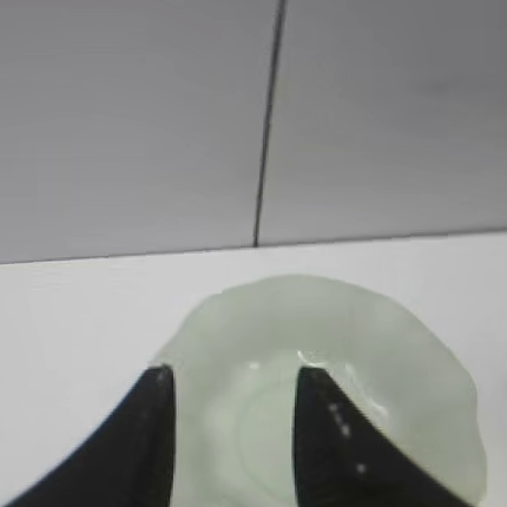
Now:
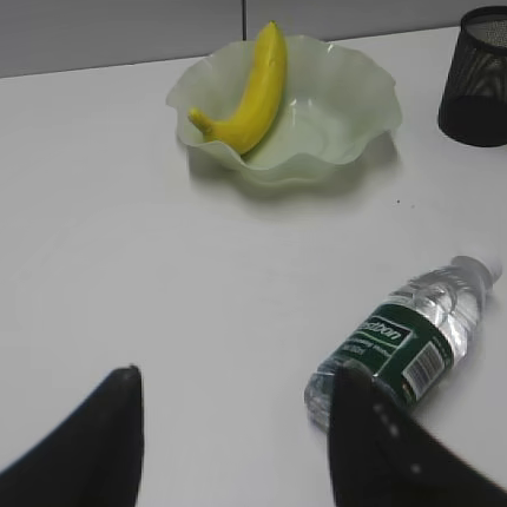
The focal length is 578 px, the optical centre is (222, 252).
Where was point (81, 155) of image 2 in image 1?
[20, 431]
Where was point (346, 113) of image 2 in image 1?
[392, 394]
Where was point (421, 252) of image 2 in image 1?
out of view
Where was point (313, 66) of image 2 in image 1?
[349, 316]
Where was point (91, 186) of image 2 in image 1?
hidden
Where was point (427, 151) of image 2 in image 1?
[506, 474]
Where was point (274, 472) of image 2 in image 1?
out of view
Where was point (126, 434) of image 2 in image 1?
on the gripper
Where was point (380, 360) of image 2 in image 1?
out of view
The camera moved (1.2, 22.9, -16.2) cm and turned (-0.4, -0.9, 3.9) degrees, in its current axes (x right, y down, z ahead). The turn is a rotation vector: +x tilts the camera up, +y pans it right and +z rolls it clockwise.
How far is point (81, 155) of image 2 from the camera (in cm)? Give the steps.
Same point in image 1: (20, 431)
Lens distortion: small
With the camera's turn undone = (20, 431) rotated by (0.4, 0.9, -3.9) degrees = (43, 439)
Shift in y = 439 - 155 = 284 px
Pixels from centre = 439 - 252 = 187 px
Depth = (focal length * move down - pixels from centre * move ahead) / shift = (578 * 22.9 - 187 * (-16.2)) / 284 = (13236.2 - (-3029.4)) / 284 = 16265.6 / 284 = 57.3 cm
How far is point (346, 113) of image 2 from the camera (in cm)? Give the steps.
Same point in image 1: (392, 394)
Lens distortion: small
With the camera's turn undone = (392, 394) rotated by (0.4, 0.9, -3.9) degrees = (411, 378)
Shift in y = 378 - 113 = 265 px
Pixels from centre = 378 - 252 = 126 px
Depth = (focal length * move down - pixels from centre * move ahead) / shift = (578 * 22.9 - 126 * (-16.2)) / 265 = (13236.2 - (-2041.2)) / 265 = 15277.4 / 265 = 57.7 cm
